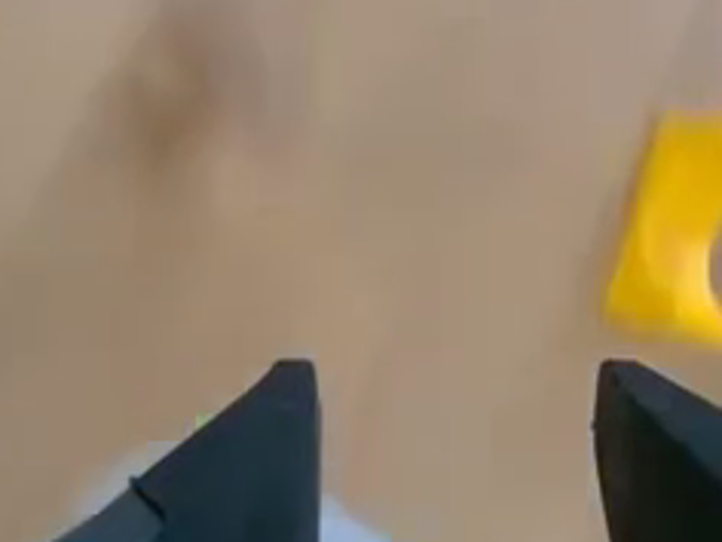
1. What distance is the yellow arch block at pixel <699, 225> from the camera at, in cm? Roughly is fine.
30 centimeters
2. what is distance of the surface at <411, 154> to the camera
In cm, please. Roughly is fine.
27 centimeters
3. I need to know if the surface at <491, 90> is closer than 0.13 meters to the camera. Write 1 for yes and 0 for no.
0
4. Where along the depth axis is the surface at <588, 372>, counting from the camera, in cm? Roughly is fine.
31 centimeters
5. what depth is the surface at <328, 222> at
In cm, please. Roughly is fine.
26 centimeters
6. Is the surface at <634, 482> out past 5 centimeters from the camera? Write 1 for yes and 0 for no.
1
